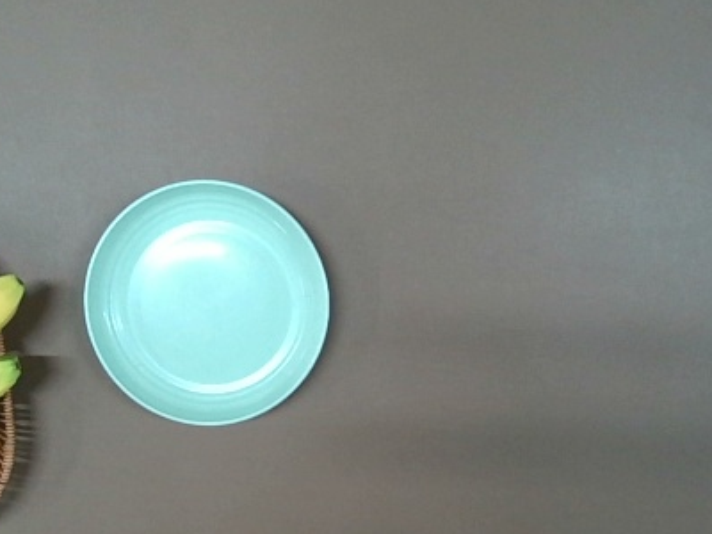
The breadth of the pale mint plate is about 19.8 cm.
